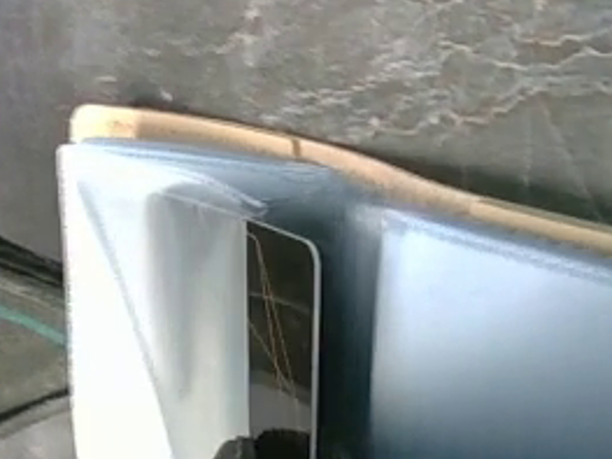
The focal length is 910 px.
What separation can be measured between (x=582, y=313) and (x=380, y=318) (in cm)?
3.3

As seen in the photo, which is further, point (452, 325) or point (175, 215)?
point (175, 215)

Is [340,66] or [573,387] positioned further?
[340,66]

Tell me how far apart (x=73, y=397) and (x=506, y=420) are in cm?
10.2

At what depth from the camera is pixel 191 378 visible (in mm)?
161

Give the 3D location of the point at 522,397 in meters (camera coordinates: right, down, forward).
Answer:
(0.027, 0.021, 0.114)

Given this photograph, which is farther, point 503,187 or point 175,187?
point 175,187

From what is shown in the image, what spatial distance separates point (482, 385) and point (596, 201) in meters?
0.027

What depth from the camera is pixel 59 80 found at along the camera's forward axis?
8.39 inches

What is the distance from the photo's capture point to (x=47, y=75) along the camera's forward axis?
0.217 metres

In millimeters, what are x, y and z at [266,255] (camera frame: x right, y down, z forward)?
(-6, 4, 138)

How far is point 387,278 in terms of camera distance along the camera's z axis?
0.128m

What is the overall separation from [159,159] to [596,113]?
0.243 ft

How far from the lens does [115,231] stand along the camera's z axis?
0.165m

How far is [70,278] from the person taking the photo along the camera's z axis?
17.4cm

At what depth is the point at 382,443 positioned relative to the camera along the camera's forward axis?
0.437 feet

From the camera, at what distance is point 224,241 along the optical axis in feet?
0.482

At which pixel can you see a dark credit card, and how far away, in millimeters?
(282,318), 137 millimeters
